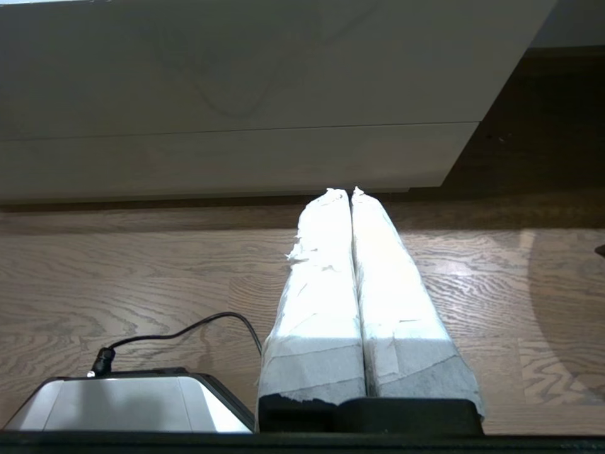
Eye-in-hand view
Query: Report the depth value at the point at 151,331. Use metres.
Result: 0.899m
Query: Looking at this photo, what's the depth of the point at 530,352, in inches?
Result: 32.2in
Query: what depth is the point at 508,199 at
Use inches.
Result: 36.0in
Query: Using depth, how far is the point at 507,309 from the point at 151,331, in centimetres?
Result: 77.2cm
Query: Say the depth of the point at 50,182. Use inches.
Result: 31.9in
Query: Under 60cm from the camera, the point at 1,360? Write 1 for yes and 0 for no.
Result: 0
